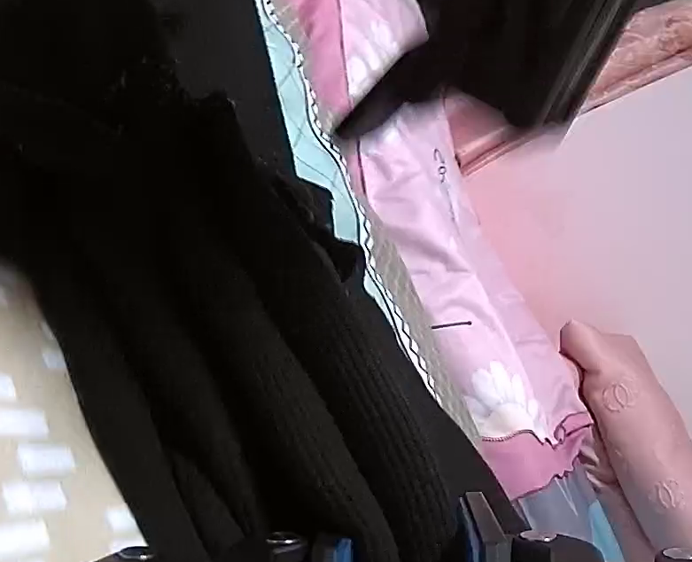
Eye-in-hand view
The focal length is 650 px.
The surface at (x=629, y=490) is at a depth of forty inches.
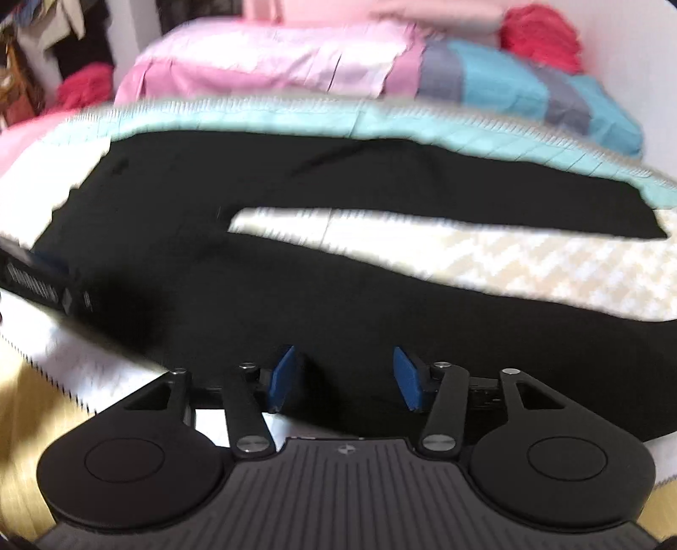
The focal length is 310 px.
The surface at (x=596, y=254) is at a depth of ten inches.
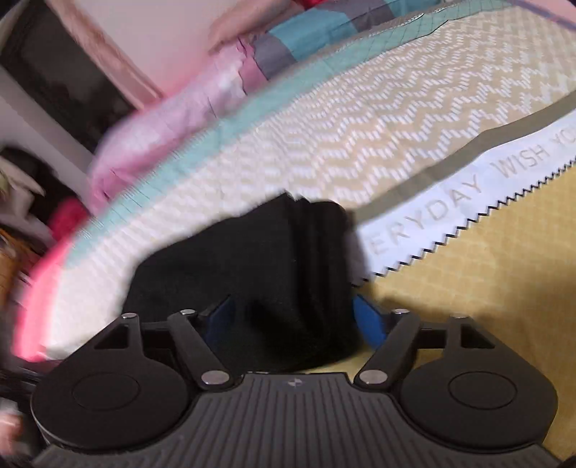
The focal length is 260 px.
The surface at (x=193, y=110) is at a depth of thirty-five inches.
